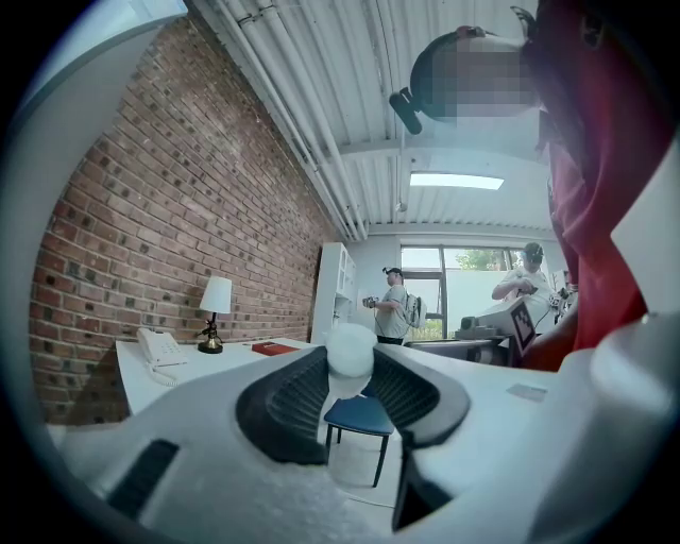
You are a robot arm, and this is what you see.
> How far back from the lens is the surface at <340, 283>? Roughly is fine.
Approx. 7 ft.
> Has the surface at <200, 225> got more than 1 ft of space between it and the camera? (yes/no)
Yes.
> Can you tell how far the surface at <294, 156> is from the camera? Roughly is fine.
Approx. 5 ft.
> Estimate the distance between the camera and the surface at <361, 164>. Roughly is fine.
Approx. 6 ft.
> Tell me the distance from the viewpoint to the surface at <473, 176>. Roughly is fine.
Approx. 4 ft.
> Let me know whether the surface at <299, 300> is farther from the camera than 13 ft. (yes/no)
No.
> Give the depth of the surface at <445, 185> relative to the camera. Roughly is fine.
Approx. 5 ft.
